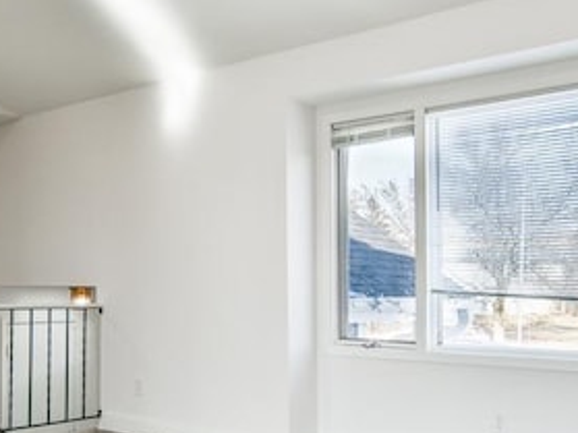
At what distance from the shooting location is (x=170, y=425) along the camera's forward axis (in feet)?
17.2

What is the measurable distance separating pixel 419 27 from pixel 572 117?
92cm

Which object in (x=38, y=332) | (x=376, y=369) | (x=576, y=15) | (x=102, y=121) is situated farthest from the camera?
(x=38, y=332)

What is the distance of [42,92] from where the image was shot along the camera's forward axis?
589 cm

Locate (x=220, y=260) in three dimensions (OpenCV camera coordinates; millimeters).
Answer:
(-458, 290, 5091)

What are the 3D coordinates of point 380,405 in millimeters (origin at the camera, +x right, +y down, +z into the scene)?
(544, 1145, 4702)

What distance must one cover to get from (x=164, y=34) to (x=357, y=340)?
7.38 feet

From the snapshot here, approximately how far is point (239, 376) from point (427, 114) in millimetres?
1980

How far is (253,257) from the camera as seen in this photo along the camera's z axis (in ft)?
16.1

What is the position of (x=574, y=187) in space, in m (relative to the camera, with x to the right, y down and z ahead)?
(1.47, -0.14, 4.25)

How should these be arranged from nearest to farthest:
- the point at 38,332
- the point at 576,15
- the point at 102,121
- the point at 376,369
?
the point at 576,15, the point at 376,369, the point at 102,121, the point at 38,332

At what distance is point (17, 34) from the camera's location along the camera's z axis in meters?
5.02

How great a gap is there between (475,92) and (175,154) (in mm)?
2021

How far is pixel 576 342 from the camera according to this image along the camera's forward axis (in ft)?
13.8

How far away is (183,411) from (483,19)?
307 cm

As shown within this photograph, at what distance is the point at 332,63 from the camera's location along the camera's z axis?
4.67m

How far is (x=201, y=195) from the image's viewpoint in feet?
17.1

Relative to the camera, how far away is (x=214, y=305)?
5099mm

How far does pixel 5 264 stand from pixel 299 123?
313 centimetres

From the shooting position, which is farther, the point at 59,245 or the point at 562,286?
the point at 59,245

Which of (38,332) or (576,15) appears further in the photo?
(38,332)

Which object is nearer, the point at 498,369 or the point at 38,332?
the point at 498,369

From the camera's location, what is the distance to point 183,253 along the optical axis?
208 inches
